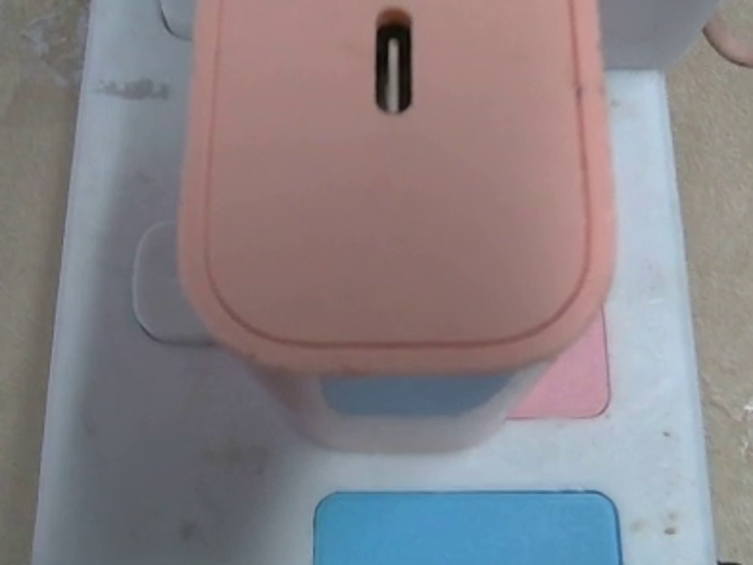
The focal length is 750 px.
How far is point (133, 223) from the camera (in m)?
0.09
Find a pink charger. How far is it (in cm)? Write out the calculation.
Location: (396, 229)
Edge pixels: (185, 168), (609, 168)
Size in the image = 609 - 185 = 424 px
True size ≈ 2.9 cm
Distance from the camera = focal length * true size / size in the image = 750 * 2.9 / 424 = 5.1 cm
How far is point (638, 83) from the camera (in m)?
0.10
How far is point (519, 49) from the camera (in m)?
0.05
